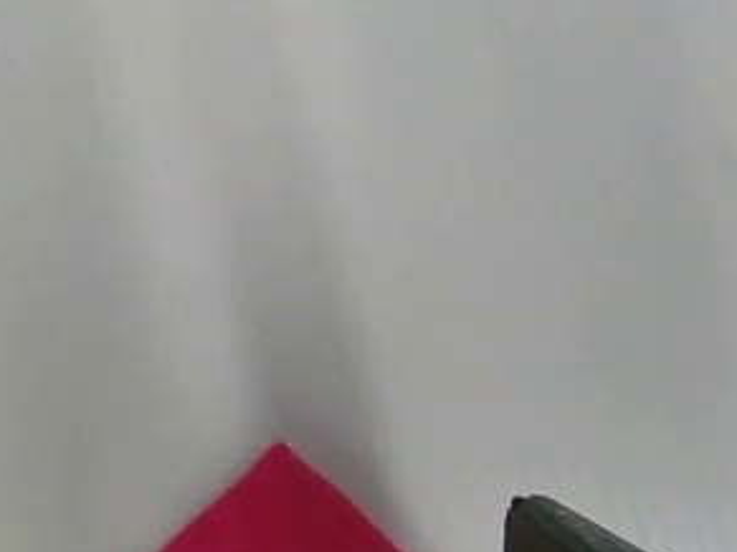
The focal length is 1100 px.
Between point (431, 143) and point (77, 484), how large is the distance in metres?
0.105

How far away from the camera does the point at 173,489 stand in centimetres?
22.4

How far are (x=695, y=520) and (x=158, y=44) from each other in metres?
0.152

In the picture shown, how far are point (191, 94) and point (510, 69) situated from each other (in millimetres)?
69

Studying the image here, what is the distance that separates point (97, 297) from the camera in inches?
9.14

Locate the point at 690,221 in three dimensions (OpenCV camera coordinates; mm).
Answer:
(65, -11, 241)

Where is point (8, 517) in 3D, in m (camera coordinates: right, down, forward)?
(-0.076, 0.051, 0.221)

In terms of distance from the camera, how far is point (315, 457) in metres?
0.227

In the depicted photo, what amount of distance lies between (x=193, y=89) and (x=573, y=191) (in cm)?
8.4

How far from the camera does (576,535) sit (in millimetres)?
129

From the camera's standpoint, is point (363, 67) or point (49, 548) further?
point (363, 67)

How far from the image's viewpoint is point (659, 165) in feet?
0.796

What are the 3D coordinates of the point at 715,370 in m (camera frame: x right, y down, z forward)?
(0.069, 0.020, 0.234)

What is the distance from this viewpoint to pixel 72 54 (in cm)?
24.4

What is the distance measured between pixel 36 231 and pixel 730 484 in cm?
15.4

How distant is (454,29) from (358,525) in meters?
0.109

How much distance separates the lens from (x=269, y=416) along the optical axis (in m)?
0.228

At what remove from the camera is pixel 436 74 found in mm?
245

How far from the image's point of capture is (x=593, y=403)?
231mm
